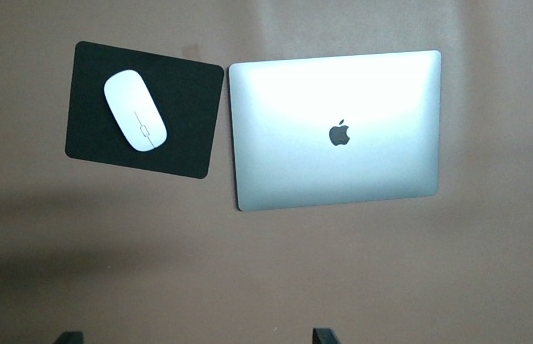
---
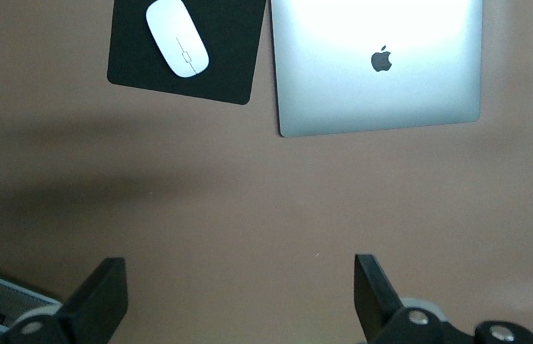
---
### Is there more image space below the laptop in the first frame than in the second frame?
no

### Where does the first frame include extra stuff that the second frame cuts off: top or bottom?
top

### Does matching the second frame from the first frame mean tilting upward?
no

